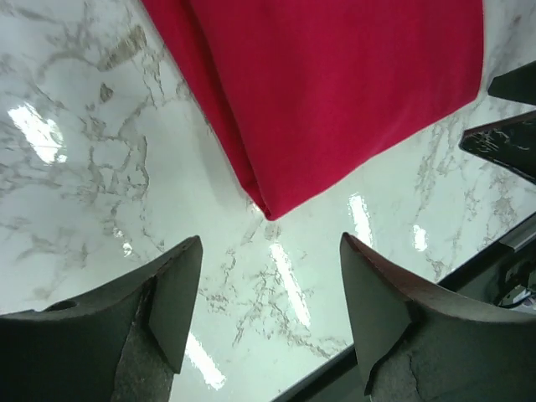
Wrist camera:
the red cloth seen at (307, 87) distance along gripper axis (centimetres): 7.3
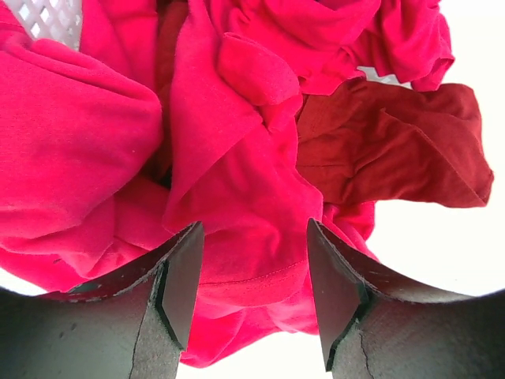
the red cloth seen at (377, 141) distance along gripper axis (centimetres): 15.2
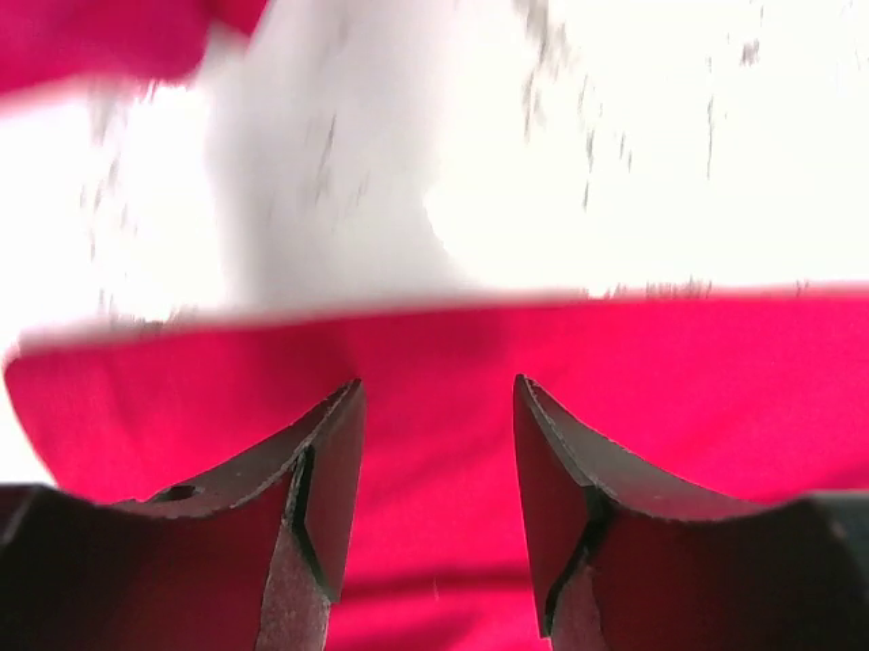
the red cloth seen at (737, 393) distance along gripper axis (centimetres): 2.5
